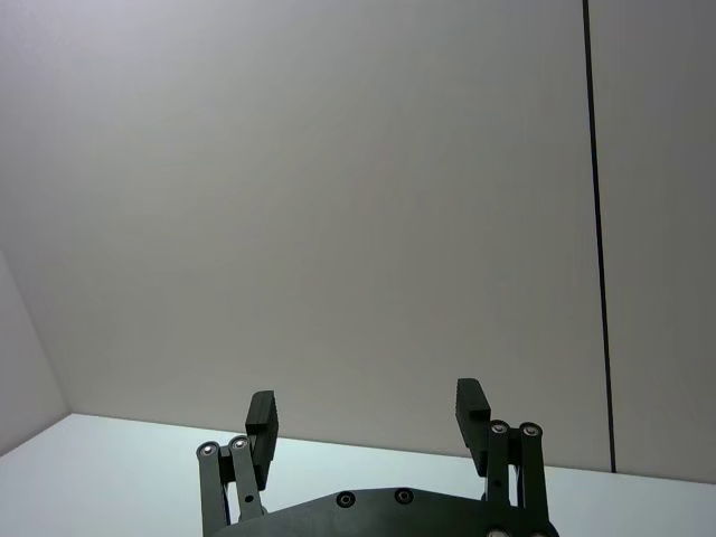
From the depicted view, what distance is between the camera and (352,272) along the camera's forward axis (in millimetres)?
529

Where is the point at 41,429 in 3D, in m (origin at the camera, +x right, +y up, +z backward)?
(-0.575, -0.294, -0.800)

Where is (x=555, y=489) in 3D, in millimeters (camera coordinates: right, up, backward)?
(213, -235, -465)

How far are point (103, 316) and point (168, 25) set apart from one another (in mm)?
476

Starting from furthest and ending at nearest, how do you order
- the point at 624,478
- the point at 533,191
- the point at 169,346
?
the point at 169,346, the point at 624,478, the point at 533,191

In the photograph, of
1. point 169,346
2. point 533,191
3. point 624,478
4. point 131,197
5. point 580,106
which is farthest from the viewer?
point 169,346

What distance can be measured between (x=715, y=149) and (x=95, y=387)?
0.98 metres

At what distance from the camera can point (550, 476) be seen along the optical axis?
1.571 ft

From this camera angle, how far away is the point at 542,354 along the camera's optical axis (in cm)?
47.0

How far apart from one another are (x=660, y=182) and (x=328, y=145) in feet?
1.04

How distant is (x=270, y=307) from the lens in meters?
0.59

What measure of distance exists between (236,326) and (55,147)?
37.2 centimetres

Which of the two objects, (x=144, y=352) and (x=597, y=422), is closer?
(x=597, y=422)

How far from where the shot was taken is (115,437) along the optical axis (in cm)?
73.1

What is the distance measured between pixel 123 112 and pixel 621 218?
1.928 feet

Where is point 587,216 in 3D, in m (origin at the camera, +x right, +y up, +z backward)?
(0.214, 0.048, -0.403)

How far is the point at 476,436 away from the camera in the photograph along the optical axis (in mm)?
146

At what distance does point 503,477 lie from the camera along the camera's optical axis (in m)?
0.13

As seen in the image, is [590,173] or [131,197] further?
[131,197]

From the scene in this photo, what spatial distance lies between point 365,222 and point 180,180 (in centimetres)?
26.0

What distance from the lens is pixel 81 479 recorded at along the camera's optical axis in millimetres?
651

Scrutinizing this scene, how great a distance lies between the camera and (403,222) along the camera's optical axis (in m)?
0.48

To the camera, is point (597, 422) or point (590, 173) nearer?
point (590, 173)
